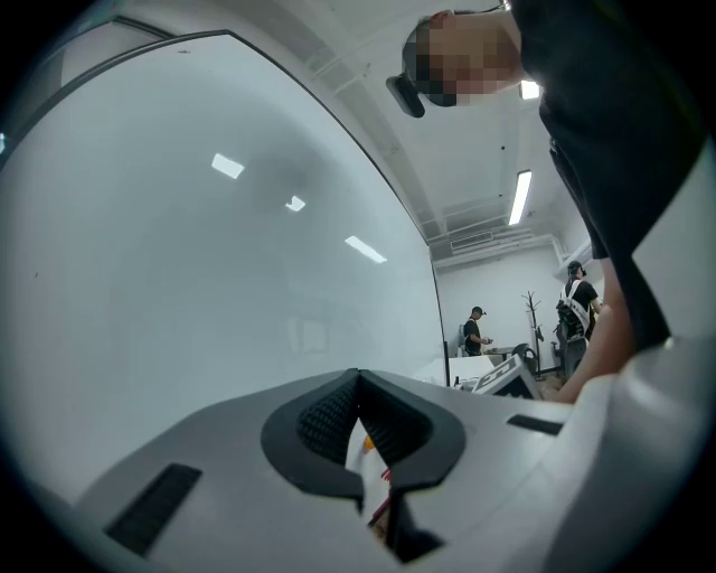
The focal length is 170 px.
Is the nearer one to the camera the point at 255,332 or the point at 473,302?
the point at 255,332

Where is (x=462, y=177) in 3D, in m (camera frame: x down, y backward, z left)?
(-1.704, -2.108, -1.633)

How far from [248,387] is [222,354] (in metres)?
0.036

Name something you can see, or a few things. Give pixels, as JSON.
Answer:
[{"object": "whiteboard", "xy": [169, 281]}]

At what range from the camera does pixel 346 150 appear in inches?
13.46

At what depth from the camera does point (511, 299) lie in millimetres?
2828

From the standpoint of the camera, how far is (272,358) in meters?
0.137

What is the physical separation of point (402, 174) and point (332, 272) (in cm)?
277.1

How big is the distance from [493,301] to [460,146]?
3.015 meters

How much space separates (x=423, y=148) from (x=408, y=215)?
189.4 centimetres

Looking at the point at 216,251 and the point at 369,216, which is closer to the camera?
the point at 216,251

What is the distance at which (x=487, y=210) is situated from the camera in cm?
268.9

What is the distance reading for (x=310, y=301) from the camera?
187 millimetres

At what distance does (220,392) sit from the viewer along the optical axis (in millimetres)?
94

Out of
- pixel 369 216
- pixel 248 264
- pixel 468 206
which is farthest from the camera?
pixel 468 206

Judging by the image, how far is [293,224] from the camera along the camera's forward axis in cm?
18.6

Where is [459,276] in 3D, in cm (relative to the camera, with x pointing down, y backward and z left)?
(-22.3, -352.4, -232.8)

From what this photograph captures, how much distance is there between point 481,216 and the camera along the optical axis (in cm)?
283.9
